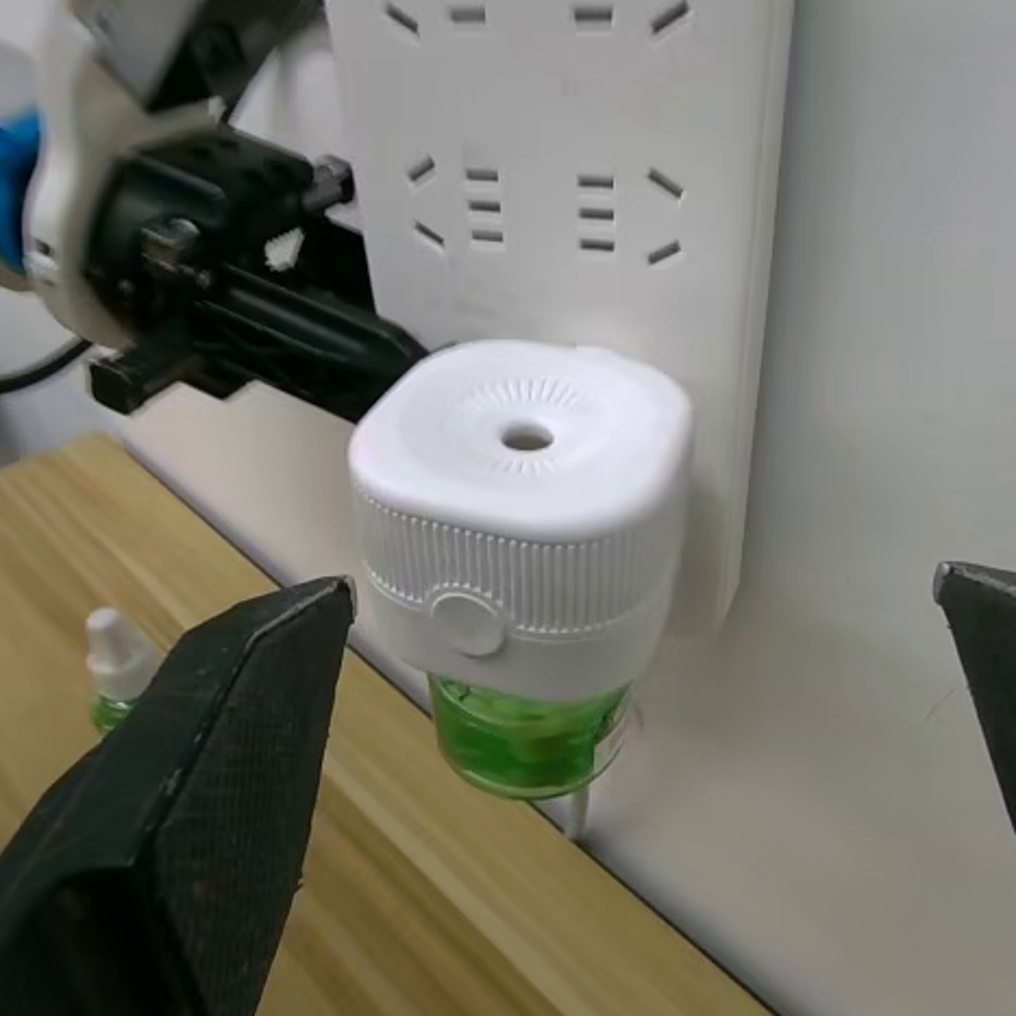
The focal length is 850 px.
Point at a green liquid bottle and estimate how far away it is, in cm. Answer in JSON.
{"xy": [516, 747], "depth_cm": 16.8}
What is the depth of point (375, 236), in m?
0.18
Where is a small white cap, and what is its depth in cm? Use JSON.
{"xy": [125, 660], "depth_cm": 36.9}
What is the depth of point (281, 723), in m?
0.08
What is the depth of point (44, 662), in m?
0.44
